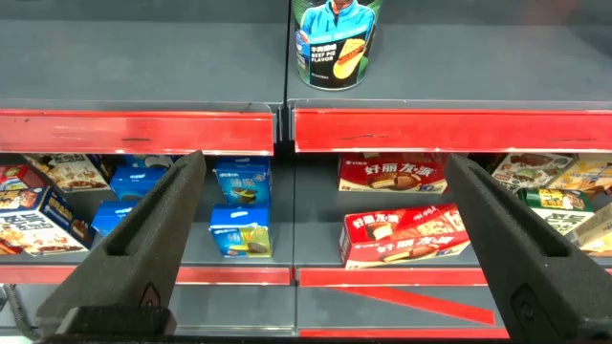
Operator: Estimate the real-world distance between the spot at x=334, y=138 and the spot at x=387, y=140. Don't use digits.
Robot: five centimetres
Operator: does the spot at x=387, y=140 sit further than 10 centimetres away from the lens
Robot: yes
Operator: So how far away from us is the spot at x=334, y=138 in this picture? Don't use digits.
Robot: twenty-eight centimetres
Operator: Estimate how far from the lens the spot at x=363, y=134 is. Don't use digits.
Robot: twenty-eight centimetres
